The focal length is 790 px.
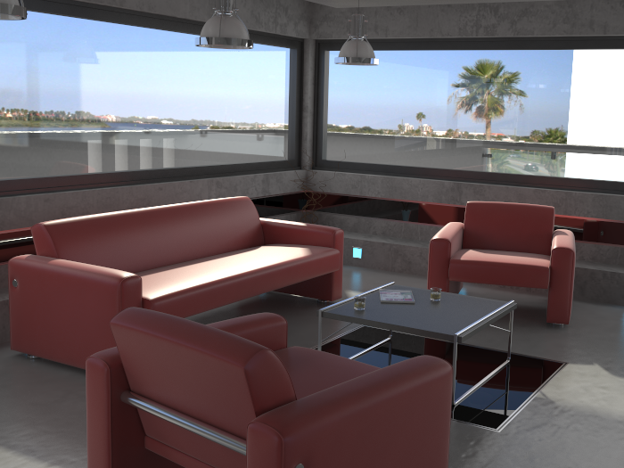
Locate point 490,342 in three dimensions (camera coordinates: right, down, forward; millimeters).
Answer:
(1339, 815, 5853)

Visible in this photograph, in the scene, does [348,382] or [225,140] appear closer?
[348,382]

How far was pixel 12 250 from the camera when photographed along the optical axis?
19.8ft

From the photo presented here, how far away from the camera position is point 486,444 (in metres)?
4.07

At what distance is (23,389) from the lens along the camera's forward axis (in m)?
4.78

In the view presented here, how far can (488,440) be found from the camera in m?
4.11

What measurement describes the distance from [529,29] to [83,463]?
5.85 meters

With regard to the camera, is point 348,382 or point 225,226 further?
point 225,226

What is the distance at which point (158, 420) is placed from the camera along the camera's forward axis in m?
3.26

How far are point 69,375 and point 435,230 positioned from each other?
14.8ft

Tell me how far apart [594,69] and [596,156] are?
2.75 feet

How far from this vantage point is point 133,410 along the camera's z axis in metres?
3.35

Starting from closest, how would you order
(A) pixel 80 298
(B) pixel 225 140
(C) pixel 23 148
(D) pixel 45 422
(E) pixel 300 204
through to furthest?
(D) pixel 45 422 → (A) pixel 80 298 → (C) pixel 23 148 → (B) pixel 225 140 → (E) pixel 300 204

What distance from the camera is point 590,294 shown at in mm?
7222

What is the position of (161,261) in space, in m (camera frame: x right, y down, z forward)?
(-1.13, 0.21, 6.06)

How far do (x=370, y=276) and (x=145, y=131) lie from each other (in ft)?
8.64

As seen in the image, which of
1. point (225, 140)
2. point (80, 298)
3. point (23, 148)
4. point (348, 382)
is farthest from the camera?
point (225, 140)

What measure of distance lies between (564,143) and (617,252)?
1201mm

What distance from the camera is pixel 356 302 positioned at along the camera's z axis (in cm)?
507

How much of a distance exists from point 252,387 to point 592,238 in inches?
223

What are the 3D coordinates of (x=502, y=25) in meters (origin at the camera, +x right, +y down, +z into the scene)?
(1.90, -2.08, 7.76)

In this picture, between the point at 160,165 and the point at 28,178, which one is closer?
the point at 28,178

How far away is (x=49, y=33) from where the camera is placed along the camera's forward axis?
626cm
